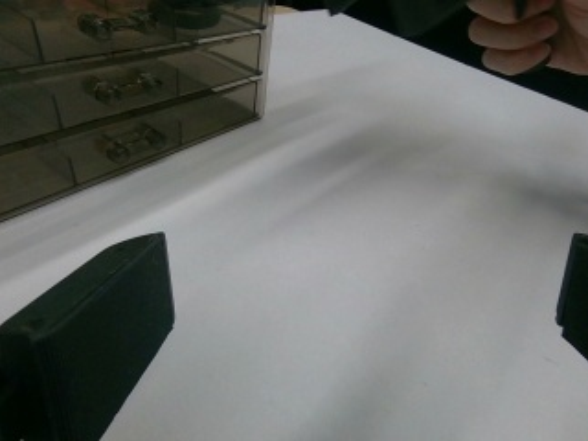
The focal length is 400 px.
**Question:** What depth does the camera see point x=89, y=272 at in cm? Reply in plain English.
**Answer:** Roughly 7.0cm.

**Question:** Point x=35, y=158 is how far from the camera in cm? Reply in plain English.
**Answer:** About 20.9cm.

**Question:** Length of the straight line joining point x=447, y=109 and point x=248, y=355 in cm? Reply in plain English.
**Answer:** Around 34.8cm.

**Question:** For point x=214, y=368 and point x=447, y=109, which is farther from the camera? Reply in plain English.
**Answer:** Point x=447, y=109 sits farther back.

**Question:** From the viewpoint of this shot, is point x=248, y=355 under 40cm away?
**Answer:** yes

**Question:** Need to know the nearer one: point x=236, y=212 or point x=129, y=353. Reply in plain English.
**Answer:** That's point x=129, y=353.

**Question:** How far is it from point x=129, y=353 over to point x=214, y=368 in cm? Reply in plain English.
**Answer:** About 10.2cm.

